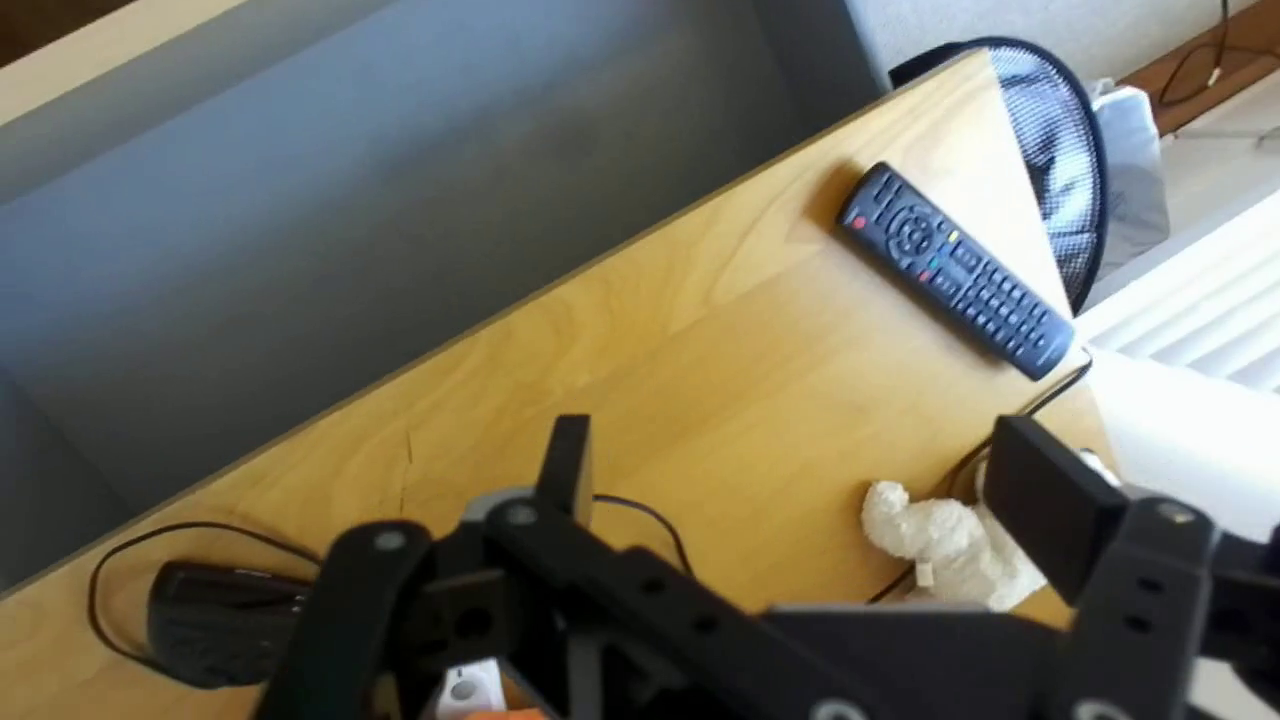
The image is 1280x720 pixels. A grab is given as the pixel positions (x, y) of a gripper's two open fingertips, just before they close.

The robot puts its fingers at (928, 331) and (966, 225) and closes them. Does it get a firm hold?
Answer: Yes

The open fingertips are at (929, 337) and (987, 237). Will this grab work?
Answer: Yes

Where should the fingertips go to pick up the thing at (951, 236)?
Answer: [[926, 329], [958, 215]]

